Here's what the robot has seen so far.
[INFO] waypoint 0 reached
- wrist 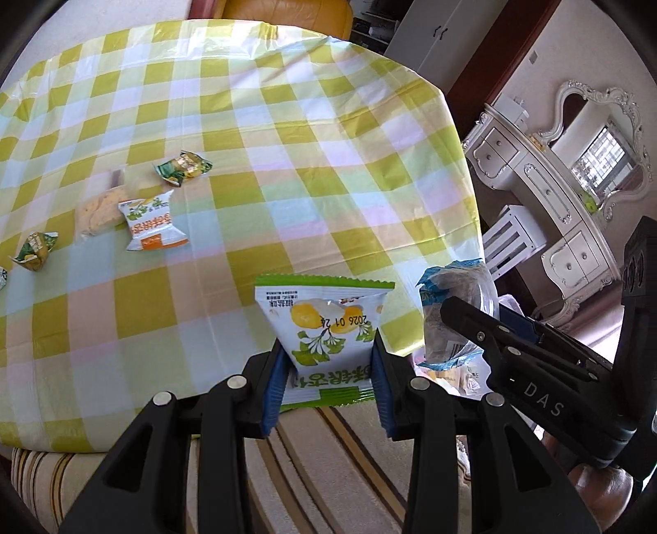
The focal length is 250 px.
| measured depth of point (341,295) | 94 mm |
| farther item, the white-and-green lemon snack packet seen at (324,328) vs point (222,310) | Point (222,310) |
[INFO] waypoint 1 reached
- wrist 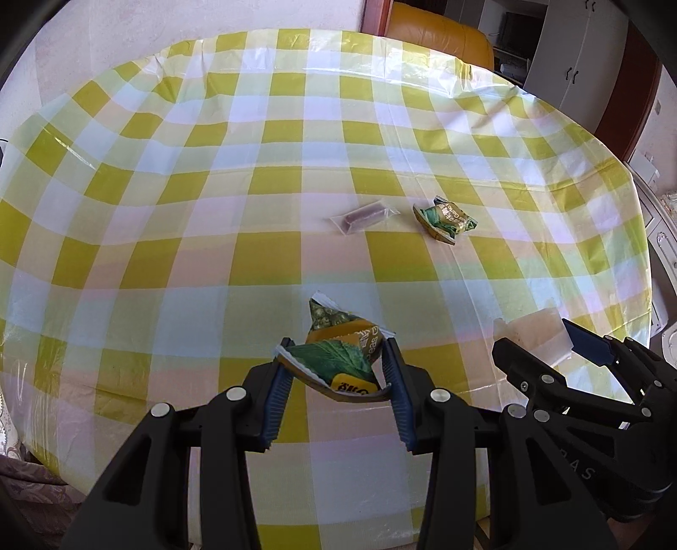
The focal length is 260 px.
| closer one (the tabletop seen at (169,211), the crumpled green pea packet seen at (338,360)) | The crumpled green pea packet |
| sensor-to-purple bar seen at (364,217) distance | 226 mm |
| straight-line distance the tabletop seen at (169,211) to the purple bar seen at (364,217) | 203 mm |
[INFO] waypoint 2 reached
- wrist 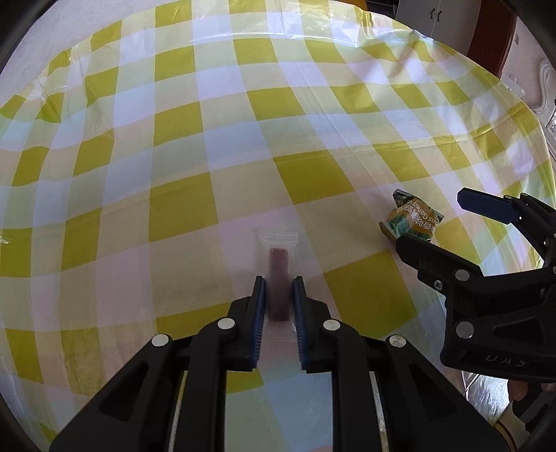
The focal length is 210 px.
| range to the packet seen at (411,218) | 136 mm |
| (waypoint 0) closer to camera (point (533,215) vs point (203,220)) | Point (203,220) |
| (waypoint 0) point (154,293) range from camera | 174 mm |
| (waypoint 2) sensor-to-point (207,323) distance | 115 mm |
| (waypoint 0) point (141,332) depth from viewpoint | 155 mm |
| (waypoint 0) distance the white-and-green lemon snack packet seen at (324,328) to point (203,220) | 193 mm |
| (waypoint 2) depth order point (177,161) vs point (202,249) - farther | Point (177,161) |
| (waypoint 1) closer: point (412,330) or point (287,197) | Point (412,330) |
